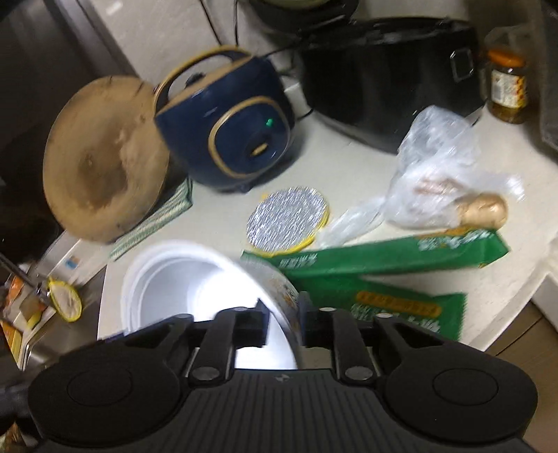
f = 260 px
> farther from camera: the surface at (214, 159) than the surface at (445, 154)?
yes
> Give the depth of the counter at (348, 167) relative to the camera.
36.4 centimetres
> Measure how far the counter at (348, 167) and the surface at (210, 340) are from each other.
34.1 centimetres
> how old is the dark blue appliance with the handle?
can't tell its age from the photo.
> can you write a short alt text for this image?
a black gripper holds a white, round-rimmed object over a cluttered light countertop with kitchen items on it.
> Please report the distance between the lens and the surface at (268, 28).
37.1 centimetres
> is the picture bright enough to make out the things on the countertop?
yes, the light is a bit soft but the items on the countertop are easy to see.
